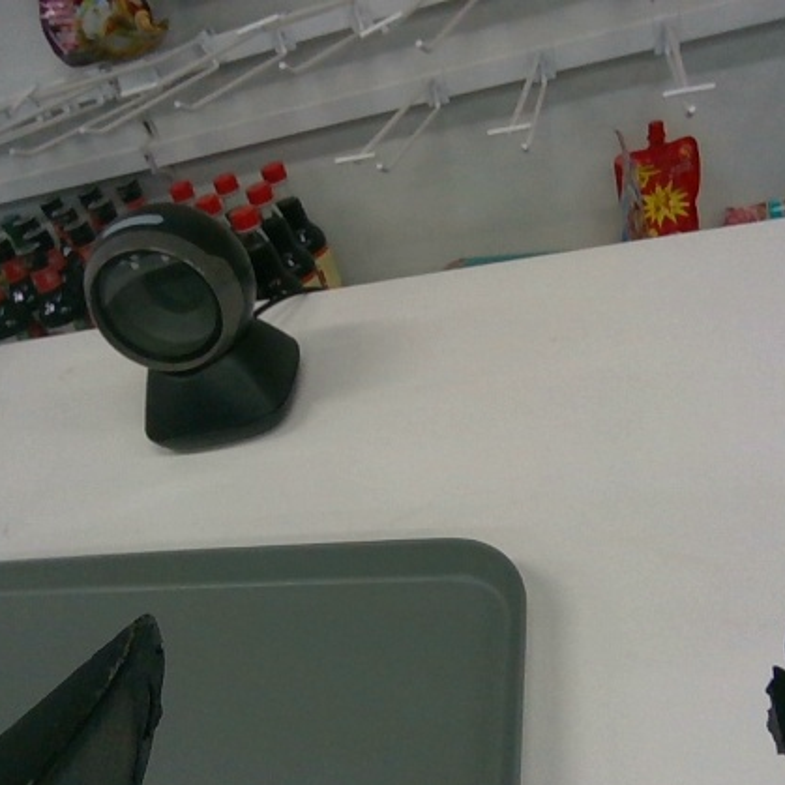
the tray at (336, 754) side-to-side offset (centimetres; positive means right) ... -3.4
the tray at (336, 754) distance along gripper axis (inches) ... 4.5
